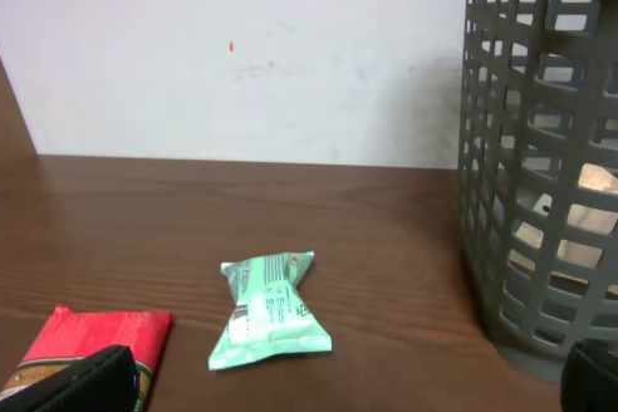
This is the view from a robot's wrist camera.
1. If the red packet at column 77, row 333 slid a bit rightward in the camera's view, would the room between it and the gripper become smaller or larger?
smaller
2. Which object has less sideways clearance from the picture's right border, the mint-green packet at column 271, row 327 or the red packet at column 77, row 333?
the mint-green packet
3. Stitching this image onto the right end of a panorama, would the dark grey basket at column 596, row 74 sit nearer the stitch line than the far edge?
no
